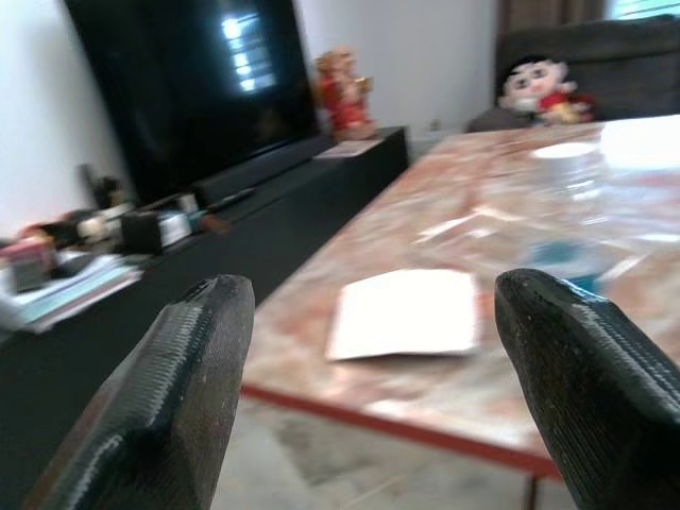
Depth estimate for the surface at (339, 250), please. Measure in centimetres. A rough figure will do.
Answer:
53
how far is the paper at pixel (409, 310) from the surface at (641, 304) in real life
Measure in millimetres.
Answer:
178
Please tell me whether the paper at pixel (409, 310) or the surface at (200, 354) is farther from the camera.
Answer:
paper at pixel (409, 310)
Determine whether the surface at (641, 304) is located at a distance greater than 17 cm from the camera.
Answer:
Yes
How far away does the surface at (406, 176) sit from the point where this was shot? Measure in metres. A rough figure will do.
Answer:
0.78
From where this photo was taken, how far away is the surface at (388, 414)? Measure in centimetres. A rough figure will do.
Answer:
28
